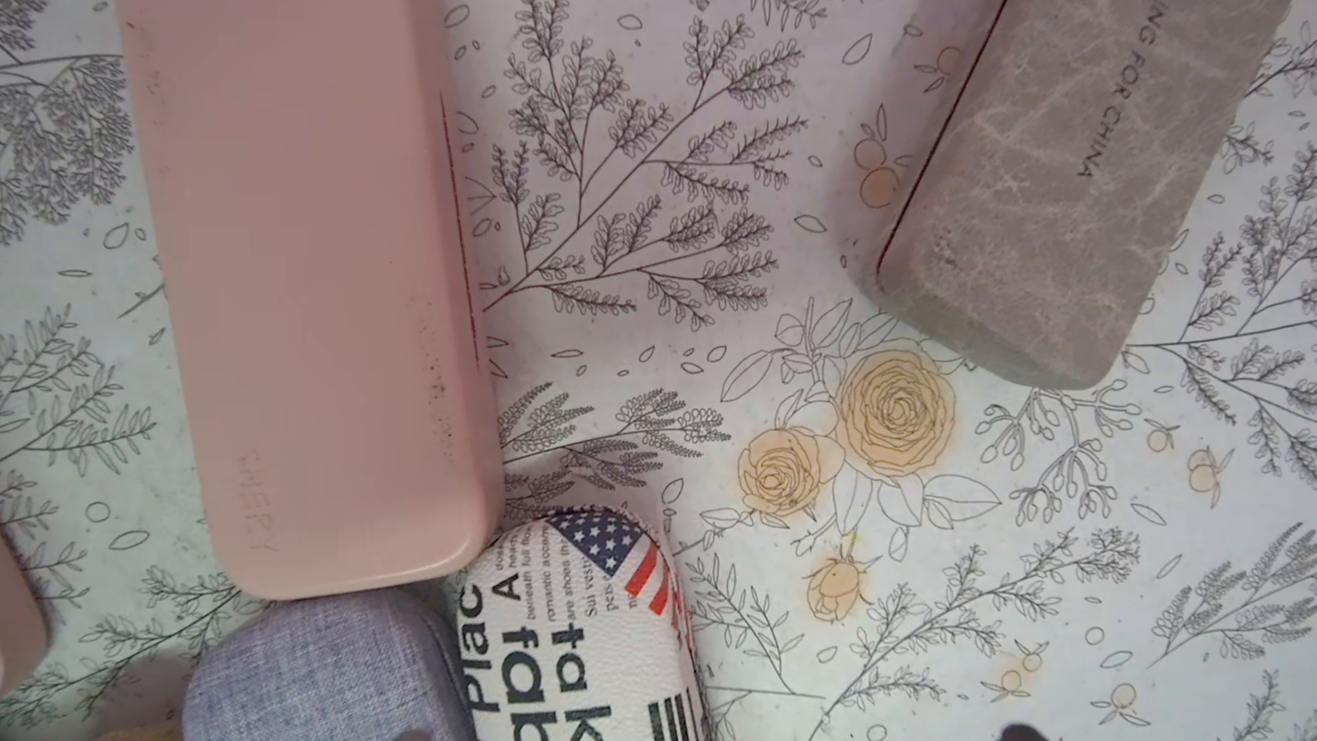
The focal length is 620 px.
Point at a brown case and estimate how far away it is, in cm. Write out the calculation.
Position in the image: (1112, 130)
Endpoints: (988, 32), (1219, 146)
Apparent span = √((1219 − 988)² + (146 − 32)²) = 258 px
Real span ≈ 6.4 cm
Distance from the camera = focal length × real span ÷ apparent span = 620 × 6.4 ÷ 258 = 15.4 cm
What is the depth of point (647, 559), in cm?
15.7
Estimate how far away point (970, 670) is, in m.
0.196
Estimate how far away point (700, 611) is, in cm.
18.8
